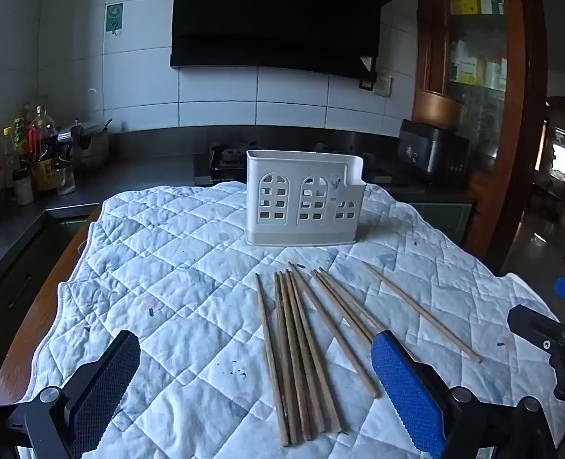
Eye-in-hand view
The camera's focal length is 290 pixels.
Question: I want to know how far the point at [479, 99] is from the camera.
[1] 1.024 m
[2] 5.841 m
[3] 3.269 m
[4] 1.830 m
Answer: [1] 1.024 m

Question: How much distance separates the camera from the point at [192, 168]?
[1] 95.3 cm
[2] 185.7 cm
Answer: [1] 95.3 cm

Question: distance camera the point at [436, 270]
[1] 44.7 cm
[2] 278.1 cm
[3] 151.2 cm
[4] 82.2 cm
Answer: [1] 44.7 cm

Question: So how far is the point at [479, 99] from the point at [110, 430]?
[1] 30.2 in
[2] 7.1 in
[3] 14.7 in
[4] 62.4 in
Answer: [4] 62.4 in

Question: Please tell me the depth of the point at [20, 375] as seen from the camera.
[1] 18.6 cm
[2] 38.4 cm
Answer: [1] 18.6 cm

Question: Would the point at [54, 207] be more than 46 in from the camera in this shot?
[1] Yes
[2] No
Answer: [2] No

